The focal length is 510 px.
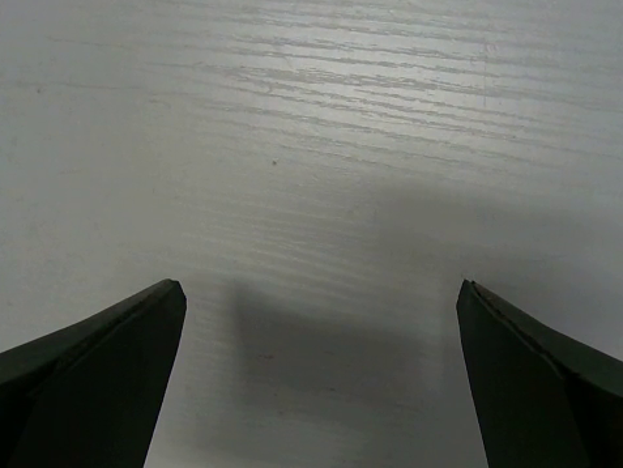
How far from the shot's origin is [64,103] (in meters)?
0.18

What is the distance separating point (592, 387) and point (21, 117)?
0.20m

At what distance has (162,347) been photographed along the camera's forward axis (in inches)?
5.36

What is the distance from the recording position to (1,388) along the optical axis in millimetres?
74

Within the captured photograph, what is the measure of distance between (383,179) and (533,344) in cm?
8.3

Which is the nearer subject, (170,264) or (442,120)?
(442,120)

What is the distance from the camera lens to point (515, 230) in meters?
0.16

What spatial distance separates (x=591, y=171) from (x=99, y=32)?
0.17m

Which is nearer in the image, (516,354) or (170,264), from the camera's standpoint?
(516,354)

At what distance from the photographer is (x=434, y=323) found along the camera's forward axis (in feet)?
0.55

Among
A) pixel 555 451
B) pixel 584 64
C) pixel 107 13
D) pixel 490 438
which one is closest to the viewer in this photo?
pixel 555 451

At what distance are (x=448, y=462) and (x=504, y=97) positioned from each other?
124mm

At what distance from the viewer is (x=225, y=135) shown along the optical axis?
17.4cm

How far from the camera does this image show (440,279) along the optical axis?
0.546ft

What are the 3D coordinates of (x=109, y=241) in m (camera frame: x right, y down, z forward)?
(-0.072, 0.003, 0.187)

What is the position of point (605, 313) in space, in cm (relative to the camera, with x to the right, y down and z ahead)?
(9.4, 2.5, 15.8)

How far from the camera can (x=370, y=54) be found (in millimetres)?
161

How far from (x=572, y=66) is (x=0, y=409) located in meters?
0.16

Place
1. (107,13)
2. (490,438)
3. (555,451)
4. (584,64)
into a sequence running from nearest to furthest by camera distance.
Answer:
(555,451) → (490,438) → (584,64) → (107,13)

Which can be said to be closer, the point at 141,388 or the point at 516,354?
the point at 516,354

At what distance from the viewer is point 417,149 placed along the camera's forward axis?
0.533 ft

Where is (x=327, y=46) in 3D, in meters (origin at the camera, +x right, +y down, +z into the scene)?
(0.005, -0.060, 0.164)

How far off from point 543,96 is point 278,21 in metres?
0.09
